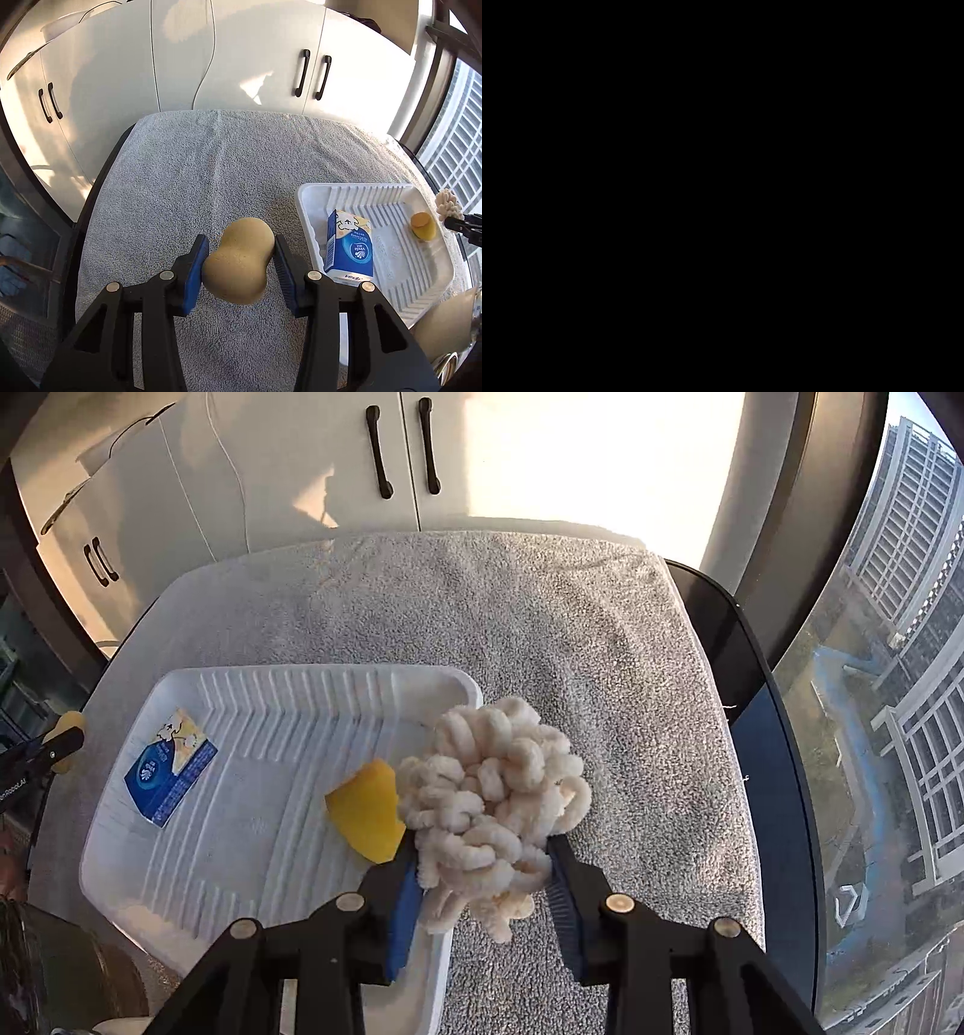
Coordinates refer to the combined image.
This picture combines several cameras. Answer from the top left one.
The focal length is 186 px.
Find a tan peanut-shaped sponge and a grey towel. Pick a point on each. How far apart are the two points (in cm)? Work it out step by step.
Tan peanut-shaped sponge: at (240, 261), depth ≈ 8.9 cm
Grey towel: at (211, 169), depth ≈ 24.2 cm
Difference across the image ≈ 7.5 cm
Depth difference = 24.2 - 8.9 = 15.3 cm
Straight-line distance = √(difference across the image² + depth difference²) = √(7.5² + 15.3²) = 17.0 cm
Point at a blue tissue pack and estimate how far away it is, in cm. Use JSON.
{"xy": [350, 250], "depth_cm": 15.0}
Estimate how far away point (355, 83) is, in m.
0.38
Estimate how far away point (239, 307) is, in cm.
14.0
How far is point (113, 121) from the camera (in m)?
0.40
